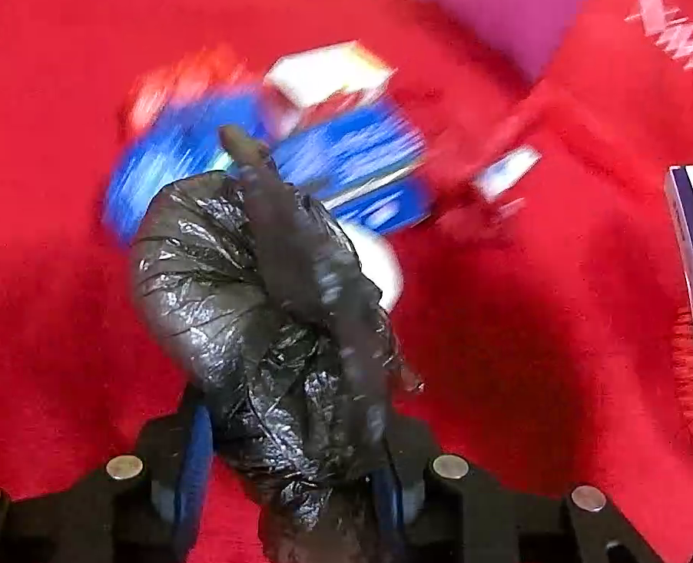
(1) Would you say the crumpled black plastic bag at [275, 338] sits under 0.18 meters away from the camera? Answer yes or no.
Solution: Yes
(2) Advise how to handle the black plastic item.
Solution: Grip it firmly but gently around its gathered part so that the thin plastic doesn't tear.
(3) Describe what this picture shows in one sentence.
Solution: A gripper's jaws are around a crumpled black plastic bag, with blurry blue, red and white items behind it on red fabric.
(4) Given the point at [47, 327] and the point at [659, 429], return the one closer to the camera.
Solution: Looks like the point at [47, 327].
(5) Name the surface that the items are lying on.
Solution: Red fabric
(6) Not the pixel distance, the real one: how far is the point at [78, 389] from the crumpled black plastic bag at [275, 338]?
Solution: Somewhere around 0.152 meters.
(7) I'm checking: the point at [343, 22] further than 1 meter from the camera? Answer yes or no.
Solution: No
